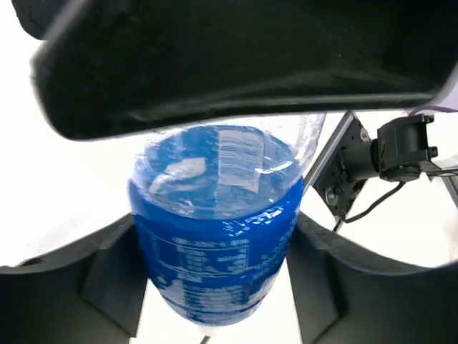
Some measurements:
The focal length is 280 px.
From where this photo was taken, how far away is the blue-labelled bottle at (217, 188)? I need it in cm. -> 9.9 centimeters
